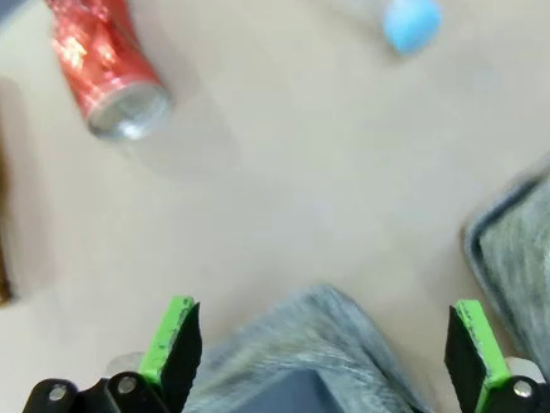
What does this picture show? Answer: It shows a gripper's view of a pale surface with a red can, grey fabric items and a few other things near the edges.
Which is nearer to the camera, would you say: point (313, 178) or point (89, 407)? Reply in plain English. Answer: Measured from the camera, the closer of point (313, 178) and point (89, 407) is point (89, 407).
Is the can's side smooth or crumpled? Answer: The can's side looks crumpled.
How far away does point (239, 168) sit from the point where this was shot? I need it in inches. Reply in plain English. Answer: Point (239, 168) appears at a camera distance of 10.7 inches.
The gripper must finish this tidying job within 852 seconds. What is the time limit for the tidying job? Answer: The time limit is 852 seconds.
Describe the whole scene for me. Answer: A crumpled red can lies on a pale surface at the upper left, with a blurry blue object at the top right and part of a brown object at the left edge. Grey fabric items sit at the bottom and on the right. Two black gripper fingers with bright green pads reach in from the bottom.
What's the camera depth reading for the red can at (104, 48)? I need it in inches. Reply in plain English. Answer: Measured from the camera, the red can at (104, 48) is 9.5 inches away.
